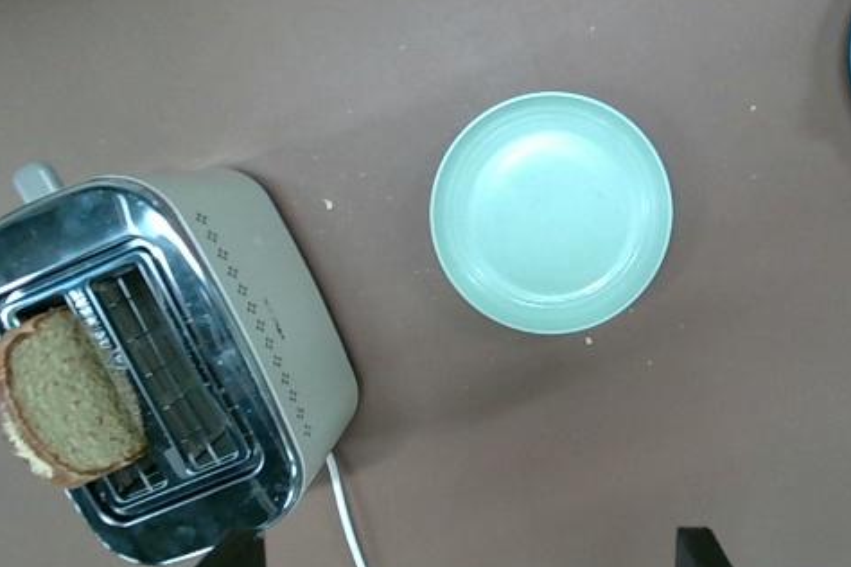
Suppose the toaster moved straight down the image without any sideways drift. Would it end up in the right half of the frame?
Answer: no
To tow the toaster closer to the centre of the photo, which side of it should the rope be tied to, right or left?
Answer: right
